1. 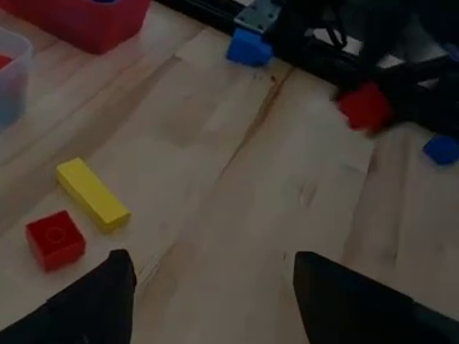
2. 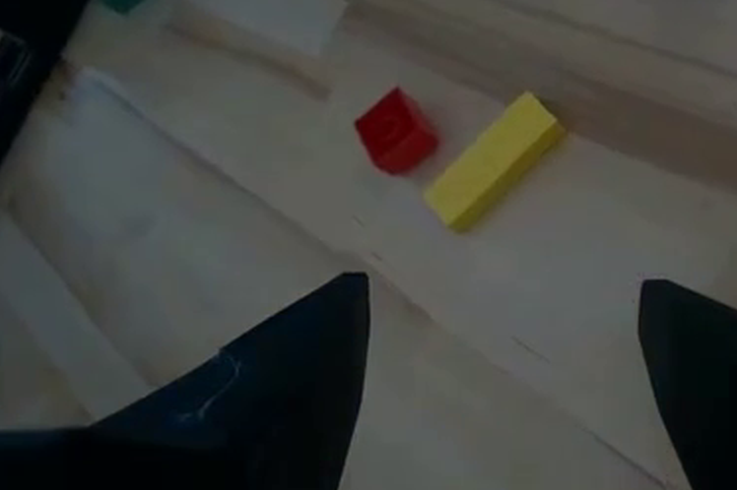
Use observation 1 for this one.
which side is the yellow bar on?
left
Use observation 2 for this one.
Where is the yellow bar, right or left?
right
